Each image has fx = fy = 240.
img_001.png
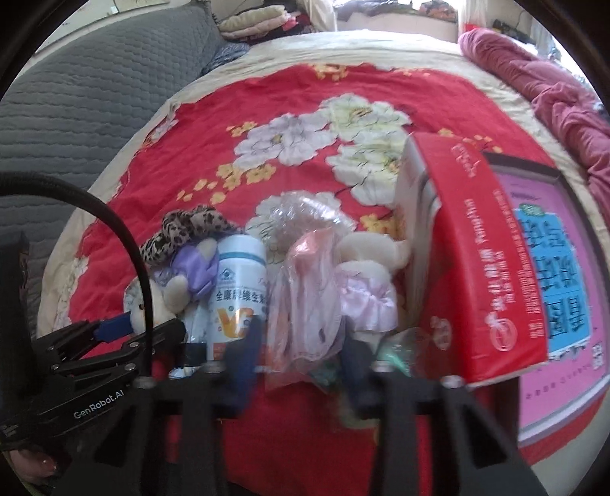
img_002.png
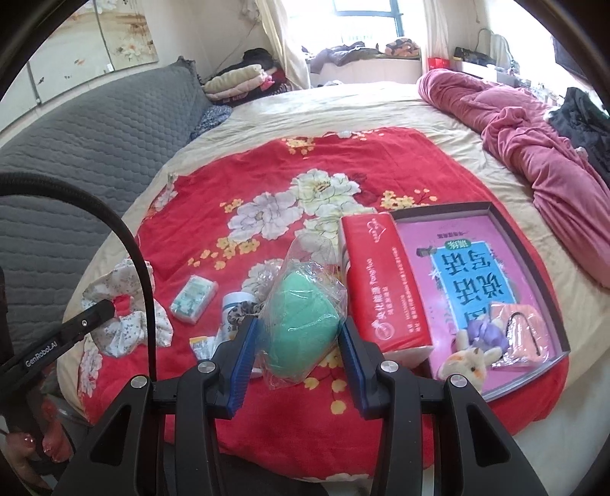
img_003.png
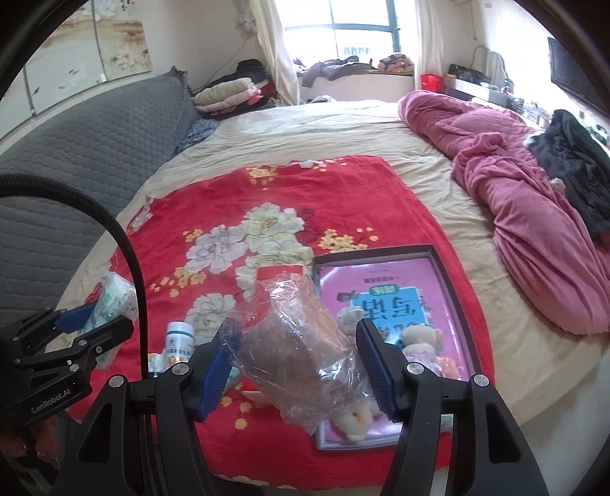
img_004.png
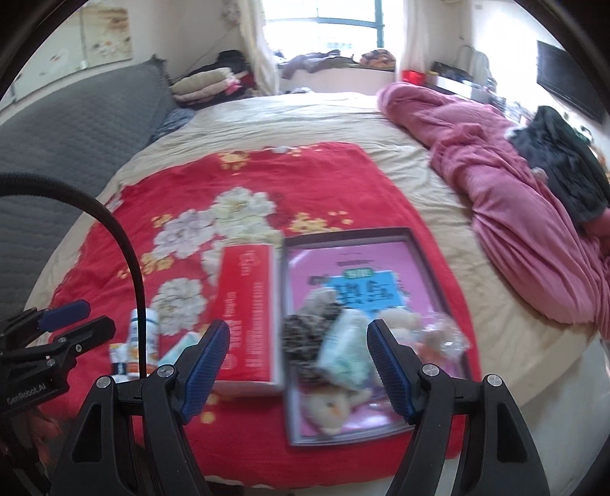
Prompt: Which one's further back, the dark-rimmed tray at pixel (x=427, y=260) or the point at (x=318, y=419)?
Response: dark-rimmed tray at pixel (x=427, y=260)

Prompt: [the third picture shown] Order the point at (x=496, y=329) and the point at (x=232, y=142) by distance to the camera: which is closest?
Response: point at (x=496, y=329)

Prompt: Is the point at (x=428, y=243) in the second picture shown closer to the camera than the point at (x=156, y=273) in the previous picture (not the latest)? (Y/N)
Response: Y

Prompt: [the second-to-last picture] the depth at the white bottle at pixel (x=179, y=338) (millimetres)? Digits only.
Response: 324

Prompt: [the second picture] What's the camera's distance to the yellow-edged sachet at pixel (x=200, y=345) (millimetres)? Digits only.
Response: 280

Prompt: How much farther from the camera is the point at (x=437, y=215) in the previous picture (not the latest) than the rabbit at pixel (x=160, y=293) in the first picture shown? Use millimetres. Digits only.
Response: 338

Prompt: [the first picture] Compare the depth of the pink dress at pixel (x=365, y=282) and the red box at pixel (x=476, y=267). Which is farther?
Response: pink dress

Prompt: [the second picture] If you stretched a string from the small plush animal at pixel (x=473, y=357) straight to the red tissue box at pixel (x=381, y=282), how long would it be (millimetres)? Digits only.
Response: 134

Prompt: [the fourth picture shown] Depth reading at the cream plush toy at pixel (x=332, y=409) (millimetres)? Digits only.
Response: 207

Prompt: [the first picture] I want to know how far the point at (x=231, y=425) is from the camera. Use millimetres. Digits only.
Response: 142

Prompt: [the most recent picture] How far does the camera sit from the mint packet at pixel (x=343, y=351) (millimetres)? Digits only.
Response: 217

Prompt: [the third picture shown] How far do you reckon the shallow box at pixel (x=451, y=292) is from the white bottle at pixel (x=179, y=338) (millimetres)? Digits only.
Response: 440

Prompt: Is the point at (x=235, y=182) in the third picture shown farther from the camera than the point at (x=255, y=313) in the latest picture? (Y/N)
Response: Y

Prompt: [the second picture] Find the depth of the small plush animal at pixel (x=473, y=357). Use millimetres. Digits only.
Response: 181

